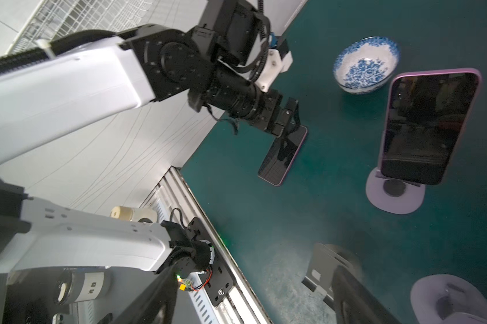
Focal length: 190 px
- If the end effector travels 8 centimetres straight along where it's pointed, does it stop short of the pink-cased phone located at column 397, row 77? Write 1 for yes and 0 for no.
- 1
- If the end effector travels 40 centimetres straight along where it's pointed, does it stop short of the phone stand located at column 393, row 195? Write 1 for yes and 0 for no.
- 0
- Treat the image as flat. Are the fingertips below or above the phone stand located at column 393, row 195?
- In the image, the fingertips are below the phone stand located at column 393, row 195.
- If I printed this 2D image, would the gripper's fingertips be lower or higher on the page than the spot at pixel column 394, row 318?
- In the 2D image, the gripper's fingertips appear higher than the spot at pixel column 394, row 318.
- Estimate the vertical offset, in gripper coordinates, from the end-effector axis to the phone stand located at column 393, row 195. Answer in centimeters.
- In the tool frame, the vertical correction needed to align with the phone stand located at column 393, row 195 is 10.4 centimetres down.
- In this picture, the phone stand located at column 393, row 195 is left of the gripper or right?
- The side of the gripper that the phone stand located at column 393, row 195 is on is the right.
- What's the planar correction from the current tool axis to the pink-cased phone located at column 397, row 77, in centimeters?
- Along its own axes, the gripper should go toward the pink-cased phone located at column 397, row 77 by 16.0 centimetres to the right and 7.4 centimetres up.
